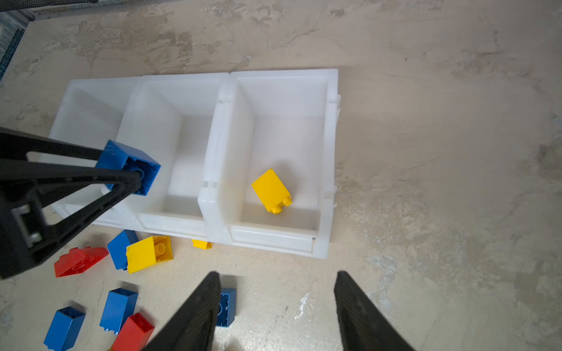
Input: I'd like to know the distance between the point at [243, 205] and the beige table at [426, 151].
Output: 0.238m
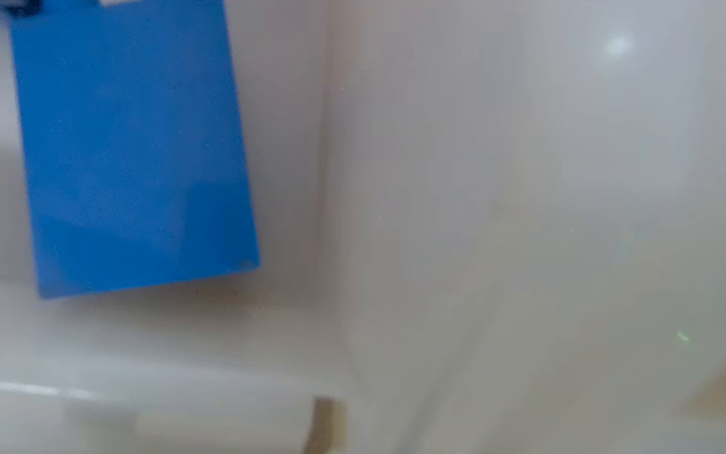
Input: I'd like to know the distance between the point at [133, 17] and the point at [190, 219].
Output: 0.028m
